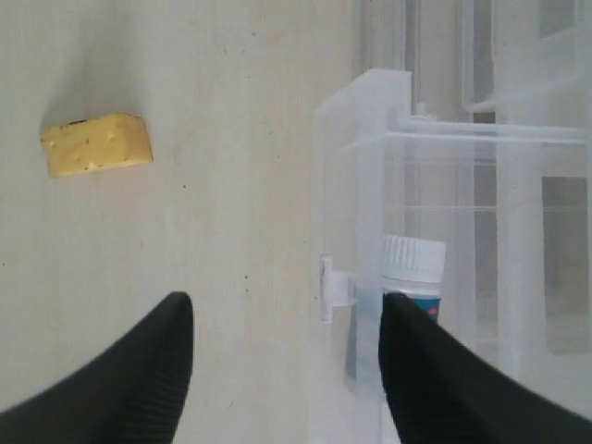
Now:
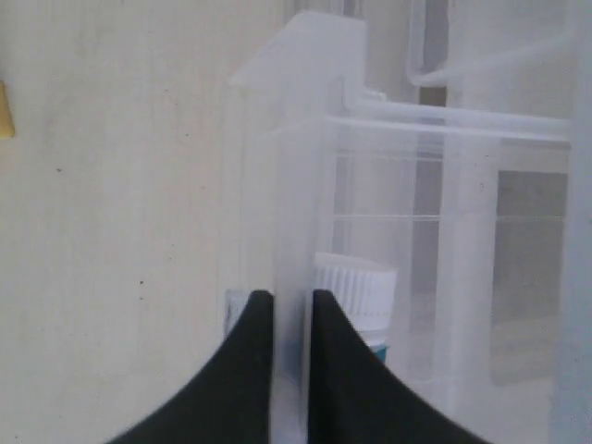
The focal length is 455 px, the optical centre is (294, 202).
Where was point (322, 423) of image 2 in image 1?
on the gripper
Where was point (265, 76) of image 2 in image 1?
[340, 105]
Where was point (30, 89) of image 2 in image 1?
[163, 125]
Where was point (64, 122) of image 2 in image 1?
[187, 149]
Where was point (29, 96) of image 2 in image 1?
[162, 130]
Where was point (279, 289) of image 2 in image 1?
moved
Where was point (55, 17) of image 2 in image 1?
[181, 69]
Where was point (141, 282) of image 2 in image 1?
[246, 277]
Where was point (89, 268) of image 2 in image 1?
[206, 265]
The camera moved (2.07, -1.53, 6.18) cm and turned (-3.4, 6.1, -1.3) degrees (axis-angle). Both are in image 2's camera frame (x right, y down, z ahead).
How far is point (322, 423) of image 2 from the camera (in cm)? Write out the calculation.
Match in image 1: it moves with the camera, so can't triangulate
Depth ~ 6.4 cm
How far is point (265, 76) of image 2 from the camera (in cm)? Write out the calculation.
Match in image 1: (340, 105)
Lens distortion: small
Without the rotation = (340, 105) rotated by (3.4, -6.1, 1.3) degrees = (294, 77)
Disparity in x = 294 - 265 = 29 px
Pixels from centre = 294 - 294 = 0 px
Depth = (focal length * move right - pixels from centre * move ahead) / disparity = (455 * 2.07 - 0 * 6.18) / 29 = (941.85 - 0) / 29 = 941.85 / 29 = 32.5 cm
